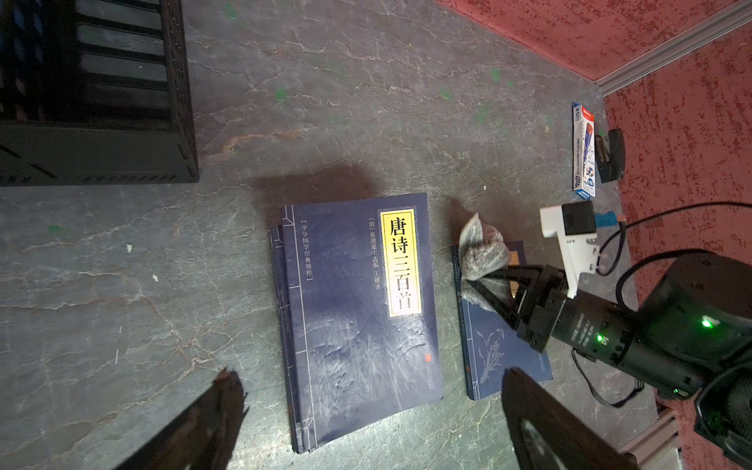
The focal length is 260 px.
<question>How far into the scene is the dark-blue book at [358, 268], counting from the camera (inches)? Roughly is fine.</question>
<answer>Roughly 9 in from the viewpoint.</answer>
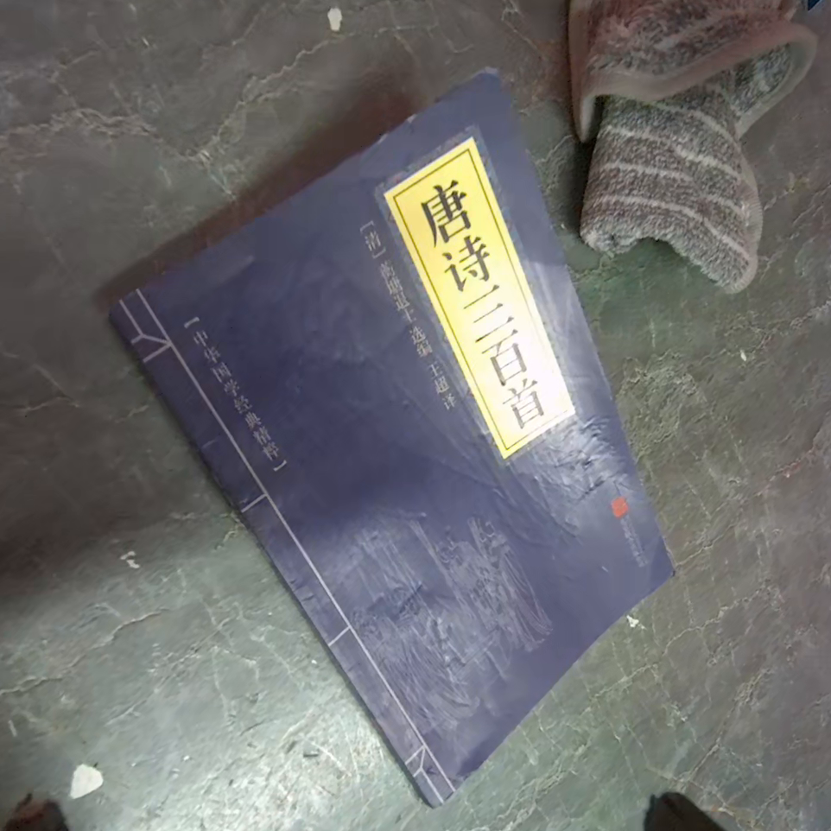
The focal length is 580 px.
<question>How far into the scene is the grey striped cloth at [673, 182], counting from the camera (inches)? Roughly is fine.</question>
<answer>Roughly 9 in from the viewpoint.</answer>
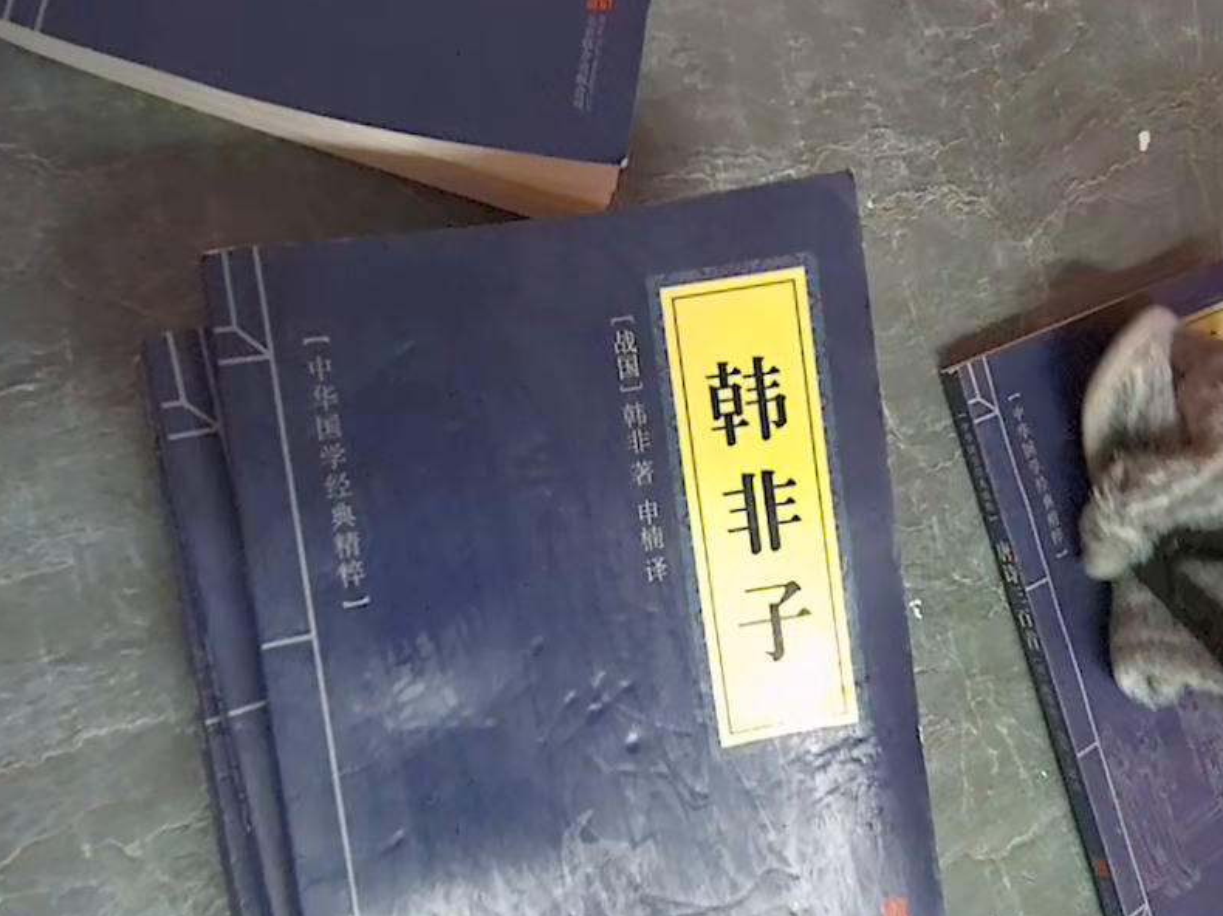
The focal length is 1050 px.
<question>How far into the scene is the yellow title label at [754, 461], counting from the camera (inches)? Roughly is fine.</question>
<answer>Roughly 8 in from the viewpoint.</answer>
